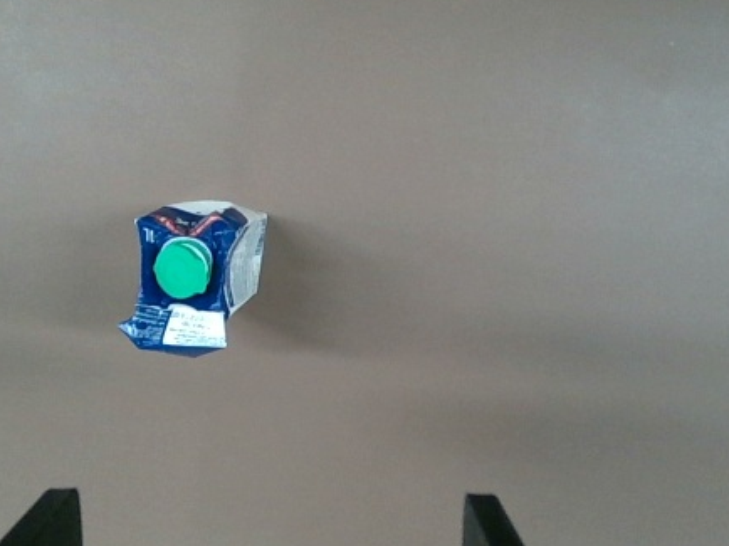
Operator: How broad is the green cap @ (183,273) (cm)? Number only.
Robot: 3.2
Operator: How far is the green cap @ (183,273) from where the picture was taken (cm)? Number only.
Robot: 35.9
